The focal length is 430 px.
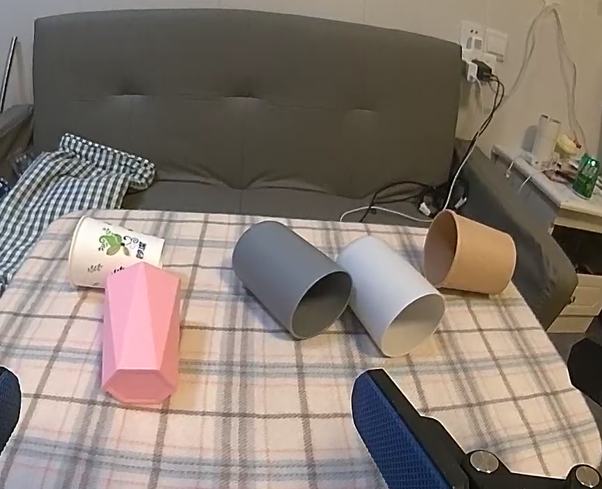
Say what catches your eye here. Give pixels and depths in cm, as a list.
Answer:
- brown paper cup (471, 259): 42.2 cm
- pink faceted cup (142, 333): 26.7 cm
- grey cup (291, 277): 34.2 cm
- plaid-covered table (270, 438): 27.4 cm
- grey sofa (243, 124): 101.1 cm
- white printed paper cup (114, 252): 34.0 cm

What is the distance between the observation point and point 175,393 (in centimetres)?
29.1

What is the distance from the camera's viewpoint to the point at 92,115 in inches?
37.42

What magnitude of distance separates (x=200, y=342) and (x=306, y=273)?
10.4cm

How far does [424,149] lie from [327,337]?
84.0 cm

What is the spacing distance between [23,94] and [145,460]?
120.2 cm

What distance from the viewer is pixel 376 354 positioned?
364 mm

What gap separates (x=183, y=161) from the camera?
3.361ft

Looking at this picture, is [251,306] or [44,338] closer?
[44,338]

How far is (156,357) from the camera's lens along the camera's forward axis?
0.847 ft

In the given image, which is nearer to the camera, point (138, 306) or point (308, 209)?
point (138, 306)

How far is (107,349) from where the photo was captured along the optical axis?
0.864ft

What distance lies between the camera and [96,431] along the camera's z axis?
0.245 m

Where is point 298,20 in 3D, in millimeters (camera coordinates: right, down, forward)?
(23, -542, 947)

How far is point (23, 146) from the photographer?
3.057ft

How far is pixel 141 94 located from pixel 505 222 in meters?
0.905

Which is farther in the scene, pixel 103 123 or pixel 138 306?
pixel 103 123

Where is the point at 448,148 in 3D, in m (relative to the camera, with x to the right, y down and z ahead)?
(0.409, -0.253, 1.089)
